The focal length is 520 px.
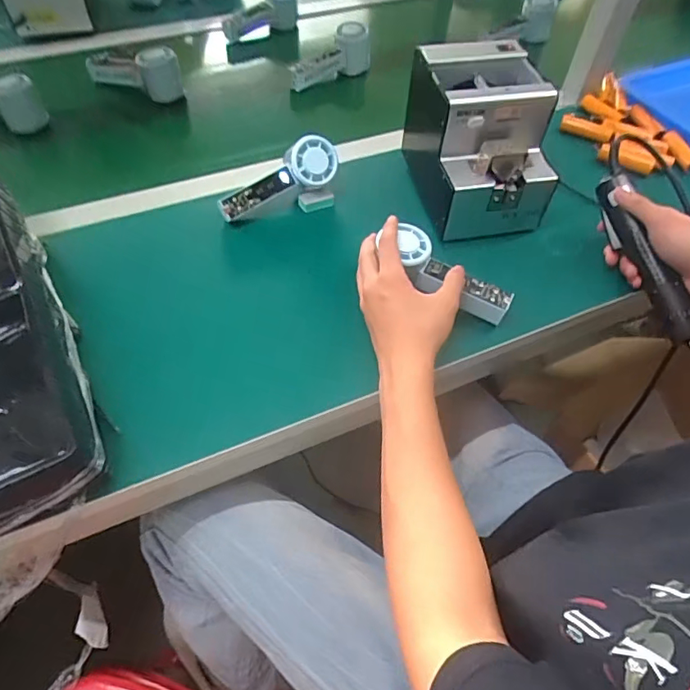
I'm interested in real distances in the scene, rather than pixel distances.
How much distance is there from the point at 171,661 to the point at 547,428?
803 millimetres

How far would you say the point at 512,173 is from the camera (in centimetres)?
56.7

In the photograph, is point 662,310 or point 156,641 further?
point 156,641

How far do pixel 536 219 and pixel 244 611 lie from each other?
0.532m

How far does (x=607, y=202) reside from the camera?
583 mm

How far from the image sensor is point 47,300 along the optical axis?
496 mm

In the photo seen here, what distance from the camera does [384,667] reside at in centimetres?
46.2

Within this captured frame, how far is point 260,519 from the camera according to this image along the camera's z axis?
52.1cm

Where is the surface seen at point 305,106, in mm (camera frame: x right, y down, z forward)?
(-66, -396, 856)

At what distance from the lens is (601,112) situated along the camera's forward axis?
30.69 inches

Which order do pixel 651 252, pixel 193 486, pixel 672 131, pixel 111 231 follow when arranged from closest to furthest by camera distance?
pixel 193 486, pixel 651 252, pixel 111 231, pixel 672 131

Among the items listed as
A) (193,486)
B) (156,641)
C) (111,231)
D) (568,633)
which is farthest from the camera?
(156,641)

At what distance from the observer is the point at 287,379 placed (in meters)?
0.670

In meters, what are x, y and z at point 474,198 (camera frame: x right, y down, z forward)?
(0.144, -0.163, 0.575)

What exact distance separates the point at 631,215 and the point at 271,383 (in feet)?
1.498

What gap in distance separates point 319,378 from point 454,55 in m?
0.411

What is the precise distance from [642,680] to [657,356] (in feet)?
2.913

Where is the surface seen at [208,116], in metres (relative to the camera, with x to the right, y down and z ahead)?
(-0.226, -0.378, 0.856)

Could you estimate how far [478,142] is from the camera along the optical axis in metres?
0.577

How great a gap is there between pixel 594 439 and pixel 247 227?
99.0cm

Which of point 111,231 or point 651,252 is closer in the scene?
point 651,252

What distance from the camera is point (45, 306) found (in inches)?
19.04

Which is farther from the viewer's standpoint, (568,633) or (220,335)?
(220,335)
